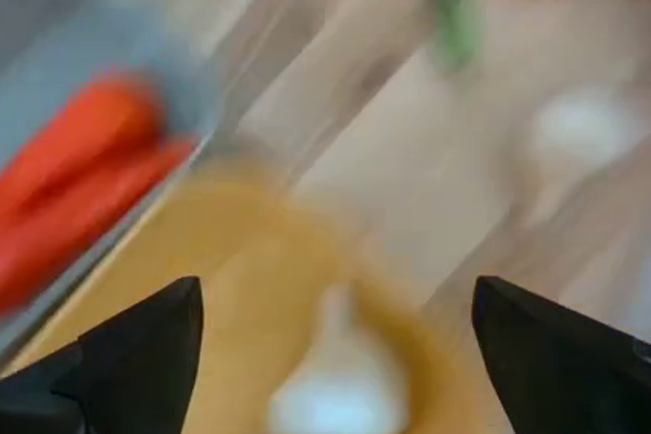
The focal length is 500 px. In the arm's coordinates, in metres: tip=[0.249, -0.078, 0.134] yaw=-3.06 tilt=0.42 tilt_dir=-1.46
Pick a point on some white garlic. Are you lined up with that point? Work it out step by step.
White garlic: at (337, 411)
Where the gripper would land: (317, 273)
Error right in the picture ≈ 0.009 m
Error up in the picture ≈ -0.068 m
Picture right, in the arm's axes = (cos(yaw), sin(yaw)) = (cos(-3.06), sin(-3.06)) = (-0.997, -0.082)
Picture up, in the arm's axes = (-sin(yaw), cos(yaw)) = (0.082, -0.997)
Move = error right × picture right + error up × picture up = 0.009 × (-0.997, -0.082) + (-0.068) × (0.082, -0.997) = (-0.015, 0.067) m
New position = tip + move = (0.249, -0.078) + (-0.015, 0.067) = (0.234, -0.011) m
Length of the move = √((-0.015)² + 0.067²) = 0.069 m
Lined up (within 0.02 m)? 0.069 ≥ 0.02, so no
